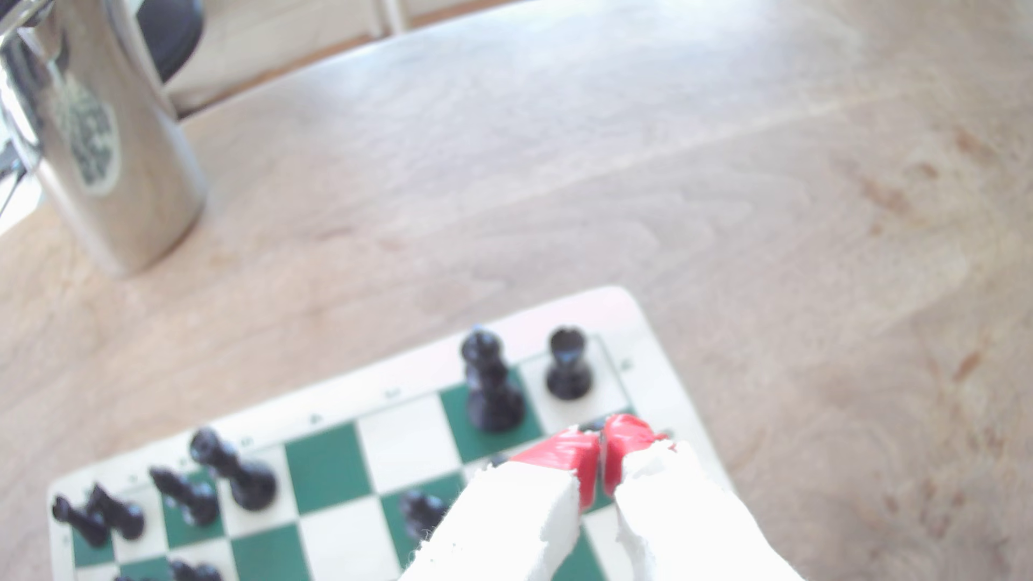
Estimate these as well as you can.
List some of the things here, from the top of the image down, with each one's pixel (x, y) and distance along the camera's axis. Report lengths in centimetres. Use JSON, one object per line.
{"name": "stainless steel pitcher", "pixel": [85, 109], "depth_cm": 25.4}
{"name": "black chess piece", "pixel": [569, 377], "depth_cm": 26.9}
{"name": "black chess piece", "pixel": [494, 404], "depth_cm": 26.0}
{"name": "green and white chessboard", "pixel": [342, 451], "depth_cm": 26.8}
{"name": "black chess piece", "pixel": [253, 483], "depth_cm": 24.7}
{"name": "black chess piece", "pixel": [197, 502], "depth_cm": 24.1}
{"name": "black chess piece", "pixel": [422, 512], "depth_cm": 23.1}
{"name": "black chess piece", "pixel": [127, 518], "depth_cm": 23.3}
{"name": "black chess piece", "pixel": [92, 528], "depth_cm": 22.9}

